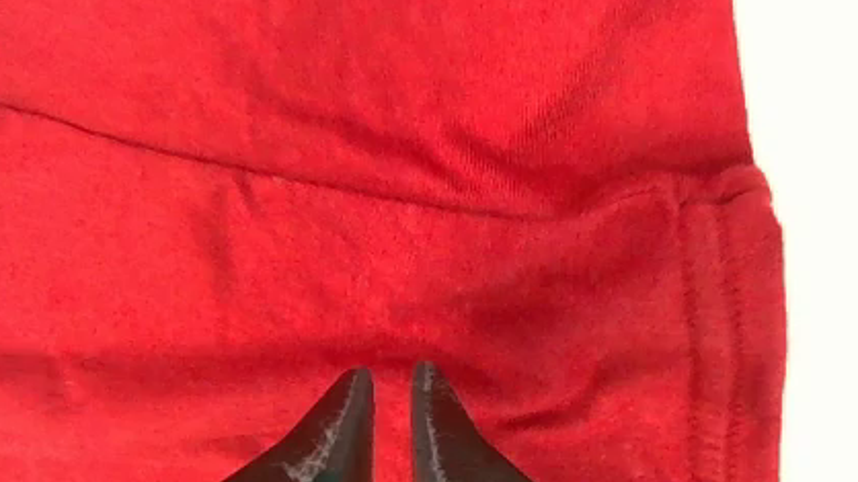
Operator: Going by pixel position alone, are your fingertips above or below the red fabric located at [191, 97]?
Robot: In the image, the fingertips are below the red fabric located at [191, 97].
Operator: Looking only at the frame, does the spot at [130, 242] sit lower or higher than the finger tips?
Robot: In the frame, the spot at [130, 242] appears higher than the finger tips.
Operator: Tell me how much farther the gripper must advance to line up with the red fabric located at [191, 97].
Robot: Around 0.066 meters to go.
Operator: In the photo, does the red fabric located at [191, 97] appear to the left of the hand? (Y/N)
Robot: Y
